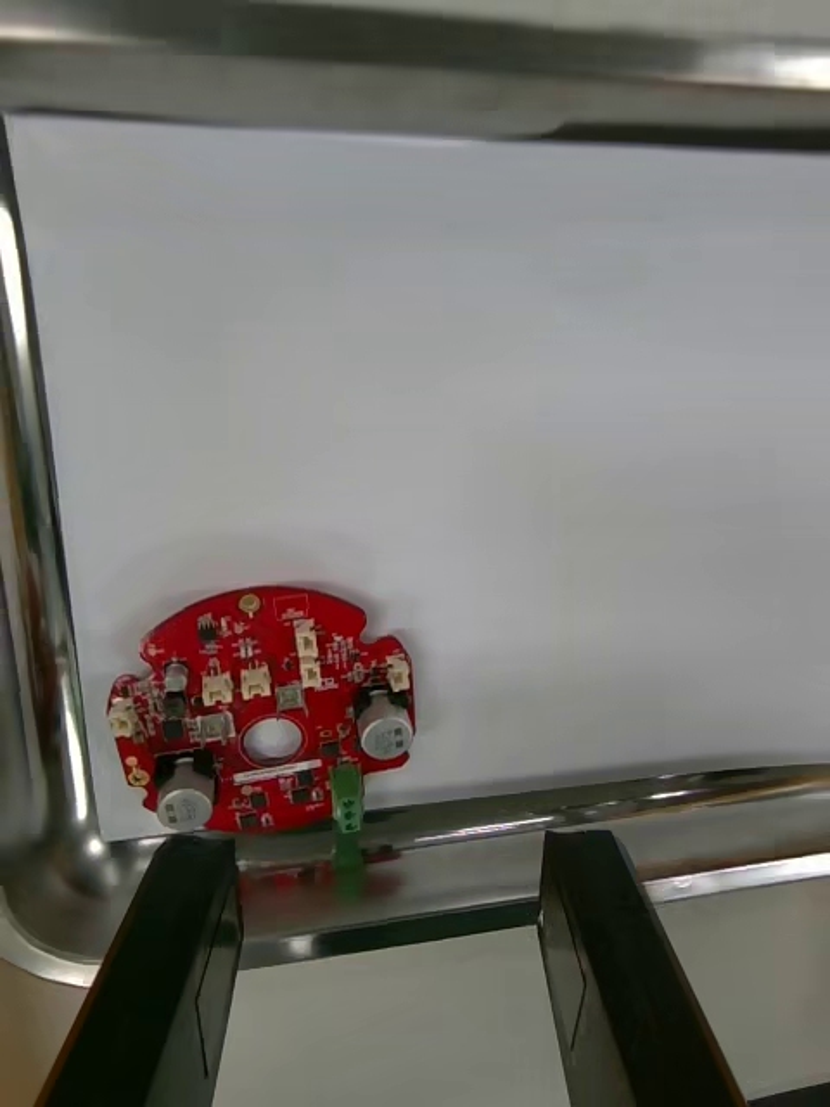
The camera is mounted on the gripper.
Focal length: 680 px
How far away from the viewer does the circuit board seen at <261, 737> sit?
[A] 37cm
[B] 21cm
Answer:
B
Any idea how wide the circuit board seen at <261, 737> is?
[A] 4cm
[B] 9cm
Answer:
B
